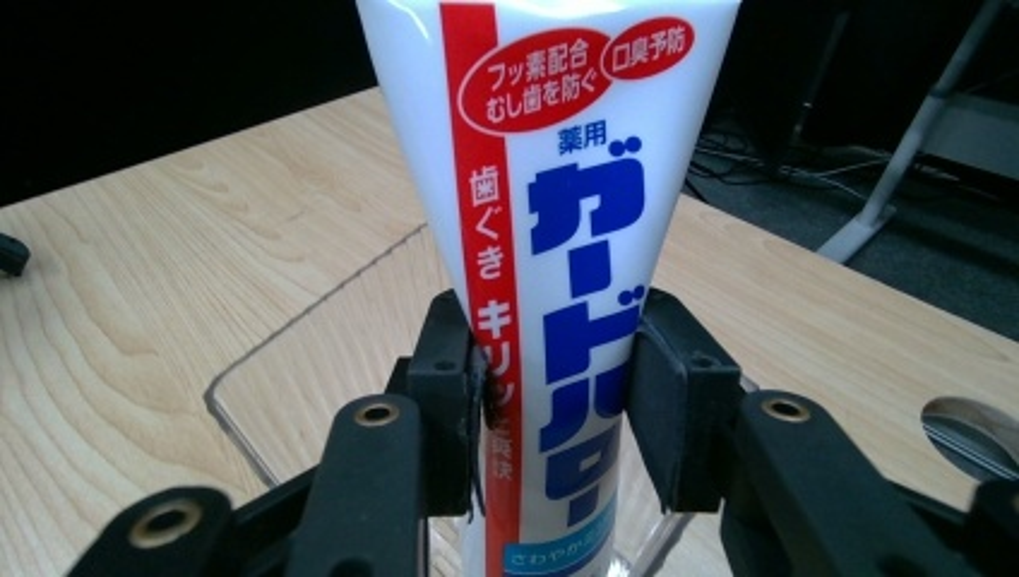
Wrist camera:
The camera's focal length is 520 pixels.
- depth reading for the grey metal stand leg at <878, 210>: 1384 millimeters
